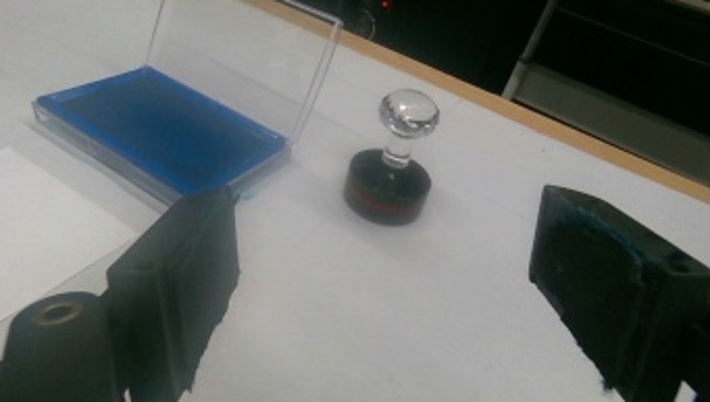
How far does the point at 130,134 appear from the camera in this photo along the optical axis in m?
0.268

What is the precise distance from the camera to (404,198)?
0.273m

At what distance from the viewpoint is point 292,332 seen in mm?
205

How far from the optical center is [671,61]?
1.409 meters

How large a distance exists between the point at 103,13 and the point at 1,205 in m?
0.279

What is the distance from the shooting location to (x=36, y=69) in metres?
0.326

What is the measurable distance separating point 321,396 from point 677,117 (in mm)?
1706

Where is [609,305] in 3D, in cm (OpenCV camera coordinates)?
(4.4, 1.8, 7.8)

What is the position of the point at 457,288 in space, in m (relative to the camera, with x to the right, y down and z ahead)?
(0.056, 0.048, 0.251)

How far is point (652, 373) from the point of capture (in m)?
0.071

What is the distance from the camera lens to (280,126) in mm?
308

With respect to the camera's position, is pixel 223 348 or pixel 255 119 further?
pixel 255 119

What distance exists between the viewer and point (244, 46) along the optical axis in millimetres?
308

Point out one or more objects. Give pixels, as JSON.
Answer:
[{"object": "clear knob", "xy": [409, 113]}]

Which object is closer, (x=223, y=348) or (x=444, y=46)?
(x=223, y=348)

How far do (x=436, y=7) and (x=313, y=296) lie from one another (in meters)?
1.883

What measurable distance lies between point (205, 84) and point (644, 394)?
31.9cm
